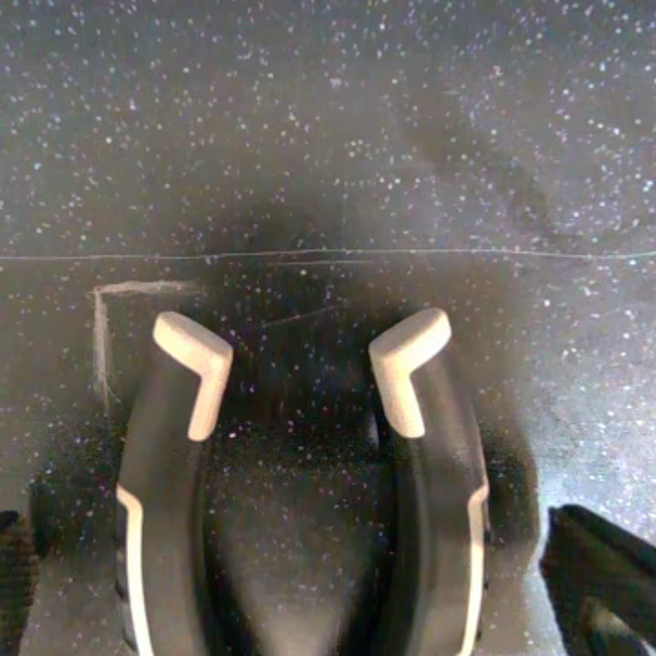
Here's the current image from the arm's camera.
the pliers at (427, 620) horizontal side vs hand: right
